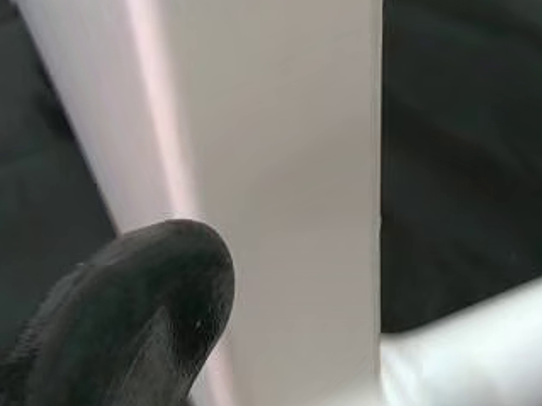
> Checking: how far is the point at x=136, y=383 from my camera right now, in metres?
0.074 m
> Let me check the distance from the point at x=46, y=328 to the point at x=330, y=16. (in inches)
2.7 in
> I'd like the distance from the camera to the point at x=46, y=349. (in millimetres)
68 mm
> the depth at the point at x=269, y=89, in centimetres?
11.8 cm
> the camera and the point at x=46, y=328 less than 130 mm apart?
yep
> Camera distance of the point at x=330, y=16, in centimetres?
11.4 cm
